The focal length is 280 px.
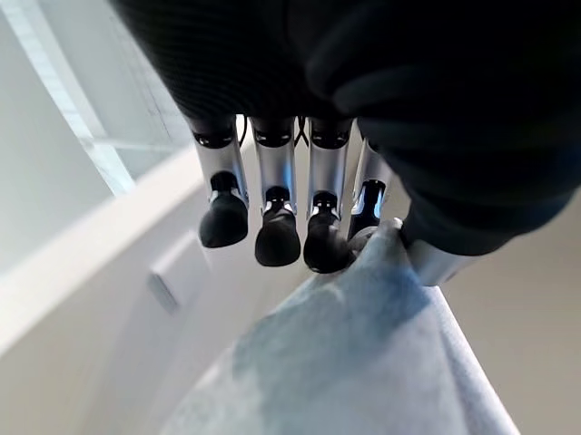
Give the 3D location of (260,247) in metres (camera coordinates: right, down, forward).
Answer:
(-0.016, 0.006, 0.127)

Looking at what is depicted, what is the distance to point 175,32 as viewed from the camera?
61 millimetres

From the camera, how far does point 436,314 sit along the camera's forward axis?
0.09 meters

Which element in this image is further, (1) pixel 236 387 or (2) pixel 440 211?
(1) pixel 236 387

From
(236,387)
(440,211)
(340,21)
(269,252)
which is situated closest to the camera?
(340,21)

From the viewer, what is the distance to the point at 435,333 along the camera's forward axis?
3.52 inches

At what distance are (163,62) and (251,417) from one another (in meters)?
0.10

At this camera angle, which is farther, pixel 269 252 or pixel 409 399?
pixel 269 252

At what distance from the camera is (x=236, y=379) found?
0.304 ft

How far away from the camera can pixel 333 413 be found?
80 mm

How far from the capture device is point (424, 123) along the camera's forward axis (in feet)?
0.17

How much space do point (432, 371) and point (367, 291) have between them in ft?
0.10

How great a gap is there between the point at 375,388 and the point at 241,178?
3.84 inches

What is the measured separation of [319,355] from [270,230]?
5.9cm

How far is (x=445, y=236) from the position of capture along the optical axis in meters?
0.08

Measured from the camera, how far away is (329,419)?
7.9cm

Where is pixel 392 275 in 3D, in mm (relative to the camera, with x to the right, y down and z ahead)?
(33, 15, 98)
